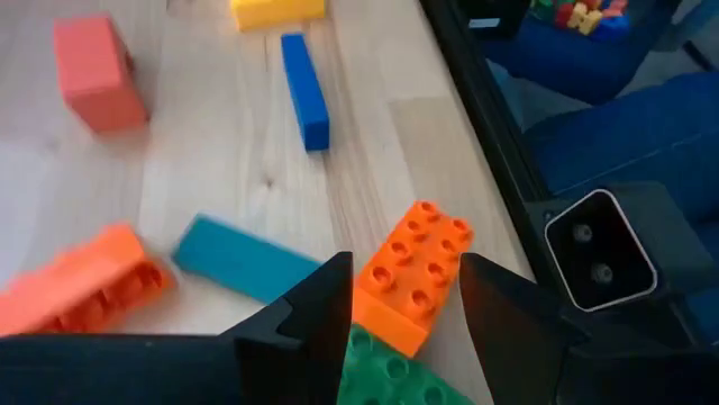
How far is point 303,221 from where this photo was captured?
185 mm

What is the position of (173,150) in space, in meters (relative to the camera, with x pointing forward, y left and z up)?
(0.199, 0.104, 0.031)

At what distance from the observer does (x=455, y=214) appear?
194 millimetres

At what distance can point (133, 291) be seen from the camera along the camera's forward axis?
0.150m

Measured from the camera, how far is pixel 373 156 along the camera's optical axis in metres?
0.208

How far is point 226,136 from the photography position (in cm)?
20.7

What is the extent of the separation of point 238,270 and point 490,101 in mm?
182

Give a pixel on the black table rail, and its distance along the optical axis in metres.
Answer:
(483,101), 0.232 metres

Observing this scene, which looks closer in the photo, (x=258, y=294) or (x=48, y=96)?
(x=258, y=294)

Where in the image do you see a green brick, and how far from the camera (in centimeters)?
[387, 377], 12.7 centimeters

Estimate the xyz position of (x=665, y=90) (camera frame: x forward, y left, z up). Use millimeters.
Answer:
(447, -376, 144)

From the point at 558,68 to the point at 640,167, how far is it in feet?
1.424

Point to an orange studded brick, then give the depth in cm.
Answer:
(416, 264), 14.2 cm

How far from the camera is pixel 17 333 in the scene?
121mm

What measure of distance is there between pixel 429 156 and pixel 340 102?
2.57 inches

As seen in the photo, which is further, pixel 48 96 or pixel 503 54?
pixel 503 54

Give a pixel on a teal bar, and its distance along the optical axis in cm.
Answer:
(243, 259), 15.8 cm

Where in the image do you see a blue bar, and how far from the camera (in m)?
(306, 91), 0.197 m

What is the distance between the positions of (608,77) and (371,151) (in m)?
0.738

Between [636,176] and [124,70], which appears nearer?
[124,70]

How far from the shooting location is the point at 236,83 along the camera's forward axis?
0.228m

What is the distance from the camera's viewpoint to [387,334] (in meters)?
0.127
